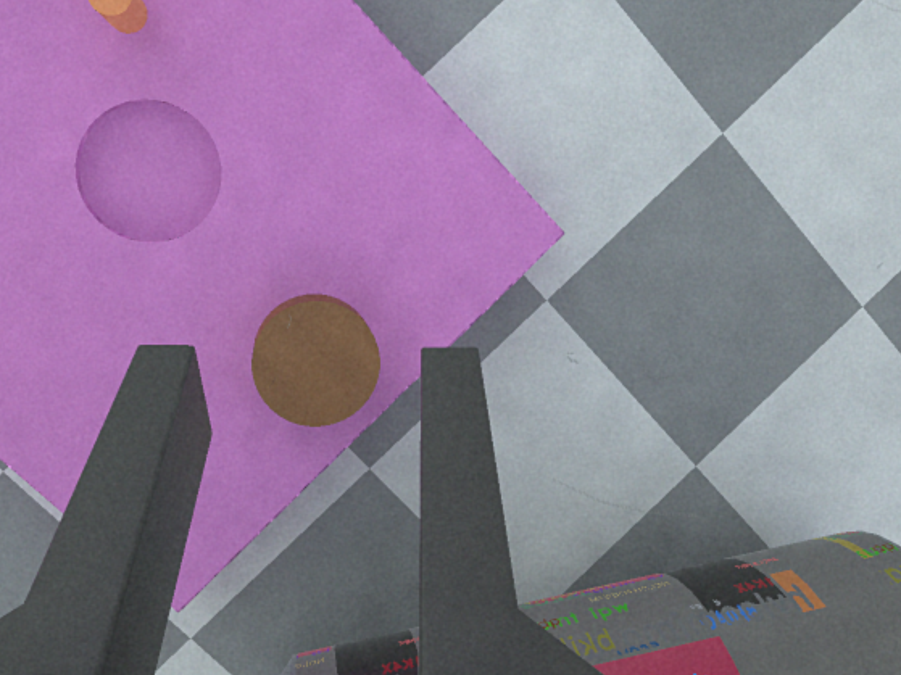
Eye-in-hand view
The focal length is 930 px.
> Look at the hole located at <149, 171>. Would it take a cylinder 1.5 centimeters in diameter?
yes
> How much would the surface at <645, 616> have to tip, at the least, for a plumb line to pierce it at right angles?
83°
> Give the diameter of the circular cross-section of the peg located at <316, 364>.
2.3 centimeters
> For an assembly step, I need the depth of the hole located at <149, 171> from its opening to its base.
0.4 centimeters
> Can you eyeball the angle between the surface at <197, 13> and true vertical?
90°
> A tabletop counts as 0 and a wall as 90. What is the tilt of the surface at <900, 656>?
50°
